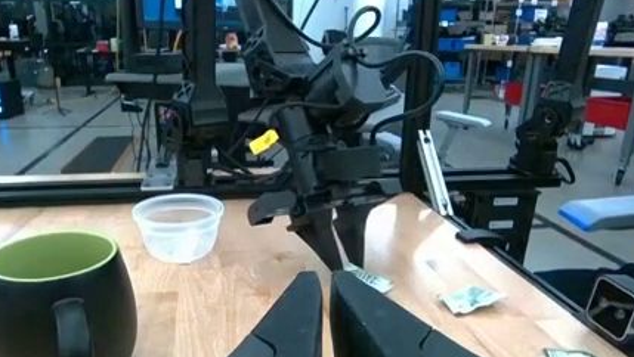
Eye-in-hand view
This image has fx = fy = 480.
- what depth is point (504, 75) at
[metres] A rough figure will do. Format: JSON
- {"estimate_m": 4.82}
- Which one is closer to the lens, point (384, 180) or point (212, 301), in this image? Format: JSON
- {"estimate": "point (212, 301)"}
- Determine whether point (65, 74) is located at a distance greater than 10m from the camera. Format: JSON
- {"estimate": false}
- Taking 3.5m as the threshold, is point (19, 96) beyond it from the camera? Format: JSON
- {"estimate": true}
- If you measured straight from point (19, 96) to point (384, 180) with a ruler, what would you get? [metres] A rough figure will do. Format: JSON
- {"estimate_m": 5.17}
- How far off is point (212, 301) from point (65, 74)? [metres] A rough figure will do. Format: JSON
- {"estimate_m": 5.14}
